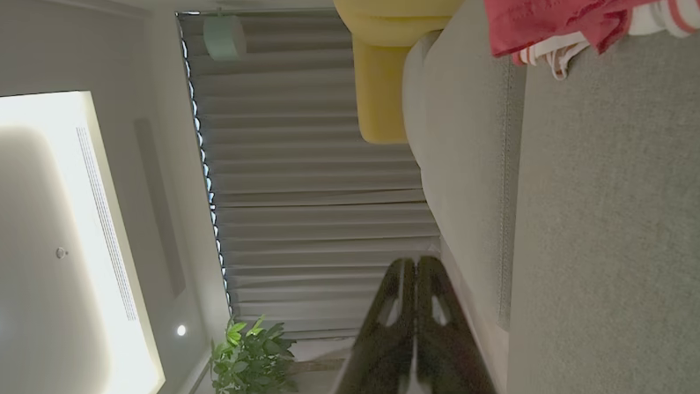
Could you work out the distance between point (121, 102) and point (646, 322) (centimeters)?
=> approx. 366.3 cm
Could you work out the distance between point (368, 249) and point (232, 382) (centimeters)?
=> approx. 155.0 cm
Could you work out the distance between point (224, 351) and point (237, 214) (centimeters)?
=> approx. 117.1 cm
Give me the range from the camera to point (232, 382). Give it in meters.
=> approx. 3.395 m
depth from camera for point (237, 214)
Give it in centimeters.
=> approx. 401.2 cm
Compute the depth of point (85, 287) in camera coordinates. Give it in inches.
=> approx. 121.0 in
